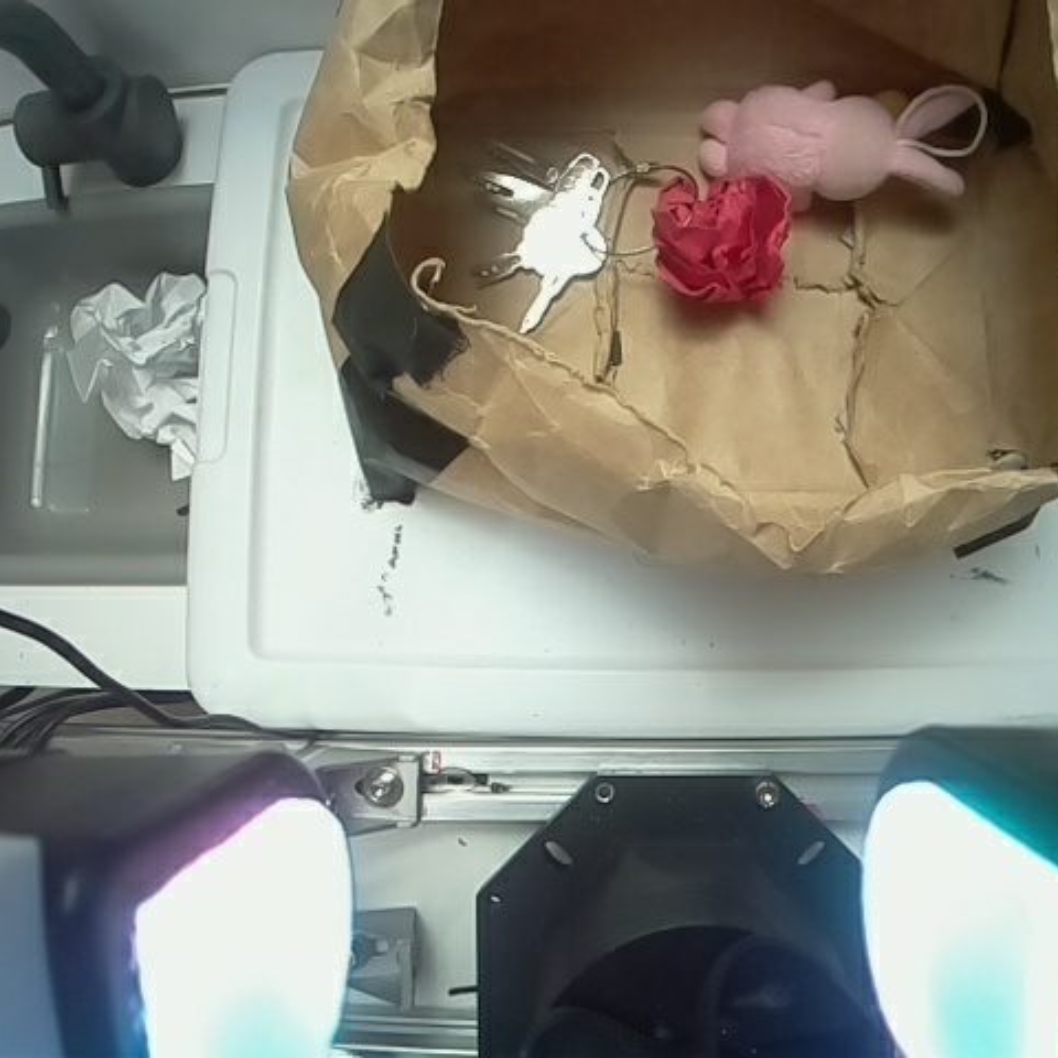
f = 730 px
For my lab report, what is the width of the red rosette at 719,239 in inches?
About 1.9 in.

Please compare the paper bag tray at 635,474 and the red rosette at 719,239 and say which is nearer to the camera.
The paper bag tray.

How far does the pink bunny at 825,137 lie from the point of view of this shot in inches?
About 10.5 in.

